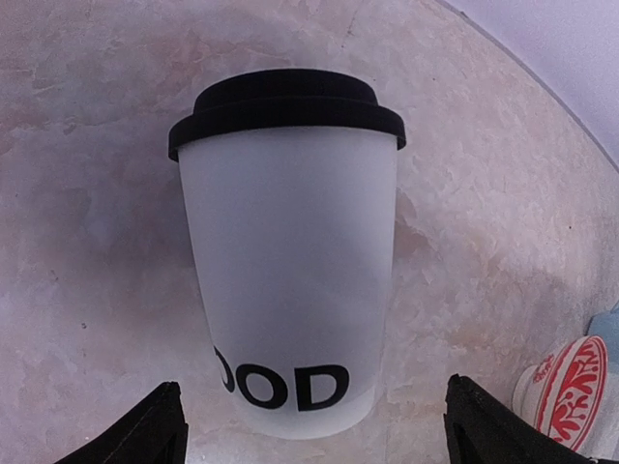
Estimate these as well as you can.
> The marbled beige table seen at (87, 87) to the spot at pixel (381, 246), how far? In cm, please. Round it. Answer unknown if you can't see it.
16
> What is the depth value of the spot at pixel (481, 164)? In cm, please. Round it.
23
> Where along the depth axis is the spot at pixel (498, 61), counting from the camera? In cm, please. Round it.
26
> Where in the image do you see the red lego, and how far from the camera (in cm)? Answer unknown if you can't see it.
unknown
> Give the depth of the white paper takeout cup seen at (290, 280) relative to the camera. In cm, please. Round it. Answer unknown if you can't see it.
9
